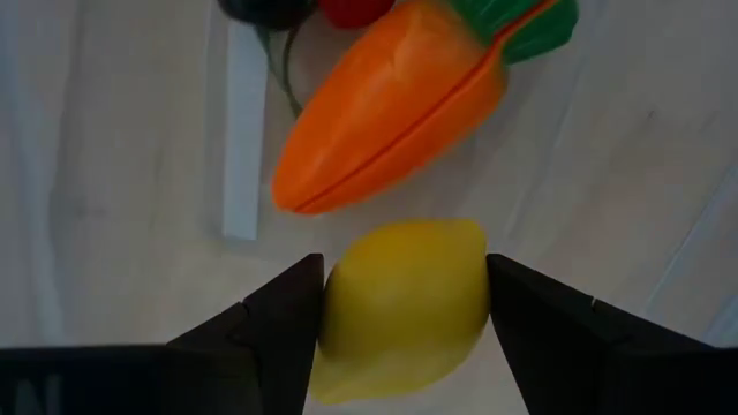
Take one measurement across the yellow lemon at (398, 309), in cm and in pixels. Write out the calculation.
Actual size ≈ 4.1 cm
Opposite edges: (323, 314), (489, 305)
Size in pixels = √((489 − 323)² + (314 − 305)²) = 166 px
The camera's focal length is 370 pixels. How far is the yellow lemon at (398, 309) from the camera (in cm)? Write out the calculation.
Distance from the camera = focal length × actual size ÷ size in pixels = 370 × 4.1 ÷ 166 = 9.1 cm
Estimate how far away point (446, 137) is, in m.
0.094
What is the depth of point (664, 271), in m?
0.170
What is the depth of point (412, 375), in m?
0.090
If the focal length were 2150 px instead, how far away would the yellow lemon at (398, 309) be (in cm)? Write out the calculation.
Distance from the camera = focal length × actual size ÷ size in pixels = 2150 × 4.1 ÷ 166 = 53.1 cm
